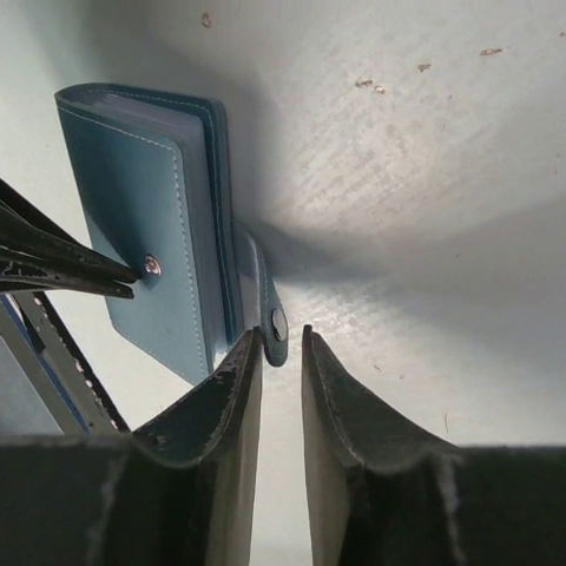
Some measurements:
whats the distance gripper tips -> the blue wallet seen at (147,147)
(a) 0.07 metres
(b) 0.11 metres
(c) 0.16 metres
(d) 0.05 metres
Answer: a
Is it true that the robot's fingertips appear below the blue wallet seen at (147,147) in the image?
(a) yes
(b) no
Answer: a
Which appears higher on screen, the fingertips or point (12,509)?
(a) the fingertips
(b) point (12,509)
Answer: a
